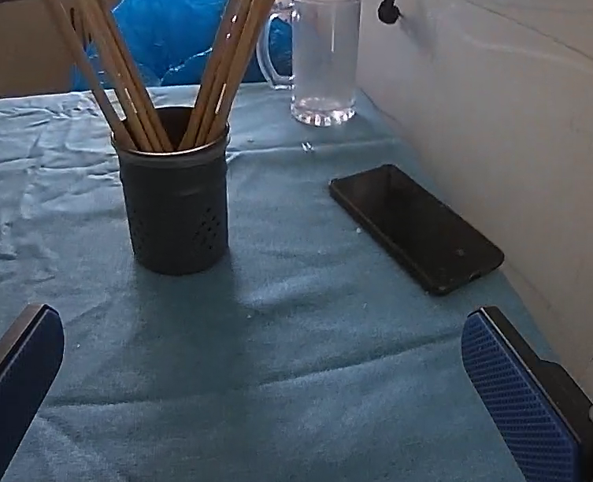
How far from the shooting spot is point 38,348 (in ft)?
0.31

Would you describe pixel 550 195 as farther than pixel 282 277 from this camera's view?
Yes

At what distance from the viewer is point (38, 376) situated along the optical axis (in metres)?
0.09

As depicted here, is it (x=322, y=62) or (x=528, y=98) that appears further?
(x=322, y=62)

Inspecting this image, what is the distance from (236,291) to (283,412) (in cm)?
10.3

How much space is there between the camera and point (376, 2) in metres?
0.80

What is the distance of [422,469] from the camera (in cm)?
23.0

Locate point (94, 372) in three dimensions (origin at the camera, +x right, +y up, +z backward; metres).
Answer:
(-0.119, -0.083, -0.267)

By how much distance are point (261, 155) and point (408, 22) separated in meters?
0.40

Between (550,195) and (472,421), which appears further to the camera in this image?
(550,195)

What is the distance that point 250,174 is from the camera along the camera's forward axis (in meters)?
0.46

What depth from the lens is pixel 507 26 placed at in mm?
466

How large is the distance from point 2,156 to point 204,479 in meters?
0.42

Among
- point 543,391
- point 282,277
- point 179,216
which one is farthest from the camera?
point 282,277

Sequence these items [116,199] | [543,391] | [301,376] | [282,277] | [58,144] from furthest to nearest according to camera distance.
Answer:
[58,144] → [116,199] → [282,277] → [301,376] → [543,391]

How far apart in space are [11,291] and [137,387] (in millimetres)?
132

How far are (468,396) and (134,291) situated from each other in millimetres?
231

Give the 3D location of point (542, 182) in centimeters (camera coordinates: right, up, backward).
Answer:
(25.9, 5.3, -46.0)

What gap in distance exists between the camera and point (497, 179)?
0.54 metres

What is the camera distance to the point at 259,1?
0.962 feet

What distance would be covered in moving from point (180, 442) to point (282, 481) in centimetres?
5.7

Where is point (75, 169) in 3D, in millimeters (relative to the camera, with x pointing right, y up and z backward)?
(-222, 67, -448)

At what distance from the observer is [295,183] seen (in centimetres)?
44.8
